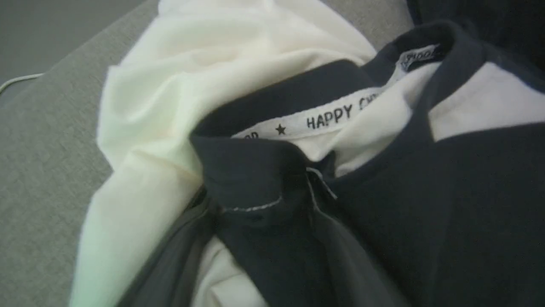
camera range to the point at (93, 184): 0.127 m
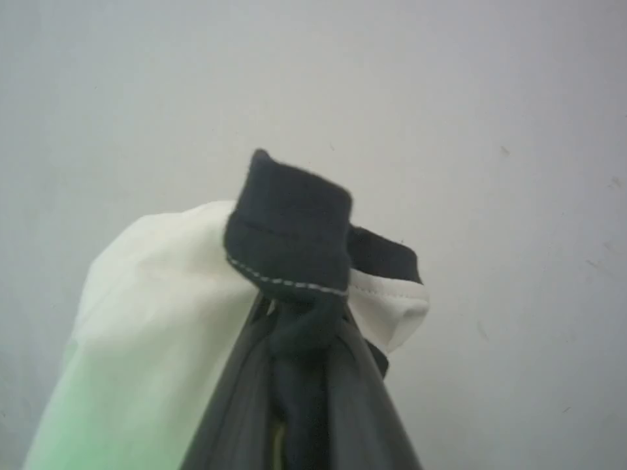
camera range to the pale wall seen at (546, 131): 0.335 m
